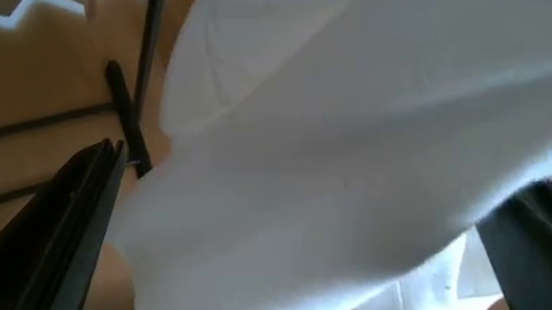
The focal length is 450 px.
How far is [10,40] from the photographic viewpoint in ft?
3.807

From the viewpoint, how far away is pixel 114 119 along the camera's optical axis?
1.204 metres

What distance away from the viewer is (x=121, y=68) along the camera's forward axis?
1.251m

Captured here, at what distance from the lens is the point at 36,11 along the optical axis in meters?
1.207

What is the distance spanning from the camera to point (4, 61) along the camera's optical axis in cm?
114.2

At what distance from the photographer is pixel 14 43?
1.163m

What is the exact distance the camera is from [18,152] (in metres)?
1.095

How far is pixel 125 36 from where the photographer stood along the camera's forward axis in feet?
4.210

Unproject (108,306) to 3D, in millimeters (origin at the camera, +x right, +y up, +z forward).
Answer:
(-411, -373, 1080)

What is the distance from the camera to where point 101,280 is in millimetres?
1085
